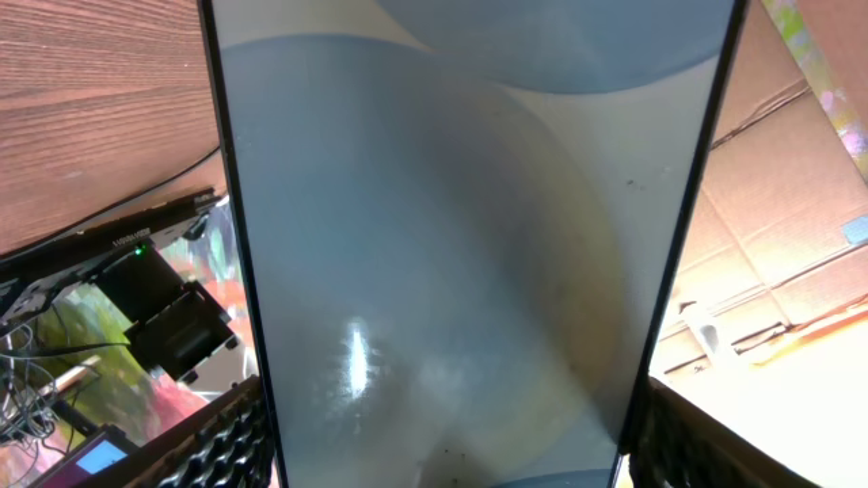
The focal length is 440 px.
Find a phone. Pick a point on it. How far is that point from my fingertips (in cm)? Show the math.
Where the fingertips would meet: pixel (430, 400), depth ≈ 9.5 cm
Phone: pixel (465, 137), depth ≈ 6.9 cm
Forward = object depth - fingertip depth = 6.9 - 9.5 = -2.6 cm
Right of the fingertips ≈ 0.6 cm
Down from the fingertips ≈ -5.1 cm
Total distance = √(forward² + right² + down²) = √((-2.6)² + 0.6² + (-5.1)²) = 5.8 cm
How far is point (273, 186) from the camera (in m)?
0.072
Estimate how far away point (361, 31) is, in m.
0.063
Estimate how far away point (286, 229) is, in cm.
7.4
